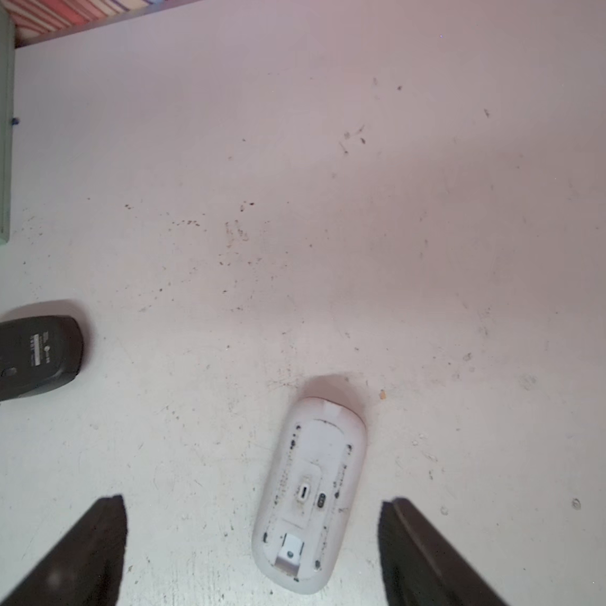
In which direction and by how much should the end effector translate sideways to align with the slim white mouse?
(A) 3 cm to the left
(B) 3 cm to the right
(B)
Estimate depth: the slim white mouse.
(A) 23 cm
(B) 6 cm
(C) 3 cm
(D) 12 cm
(A)
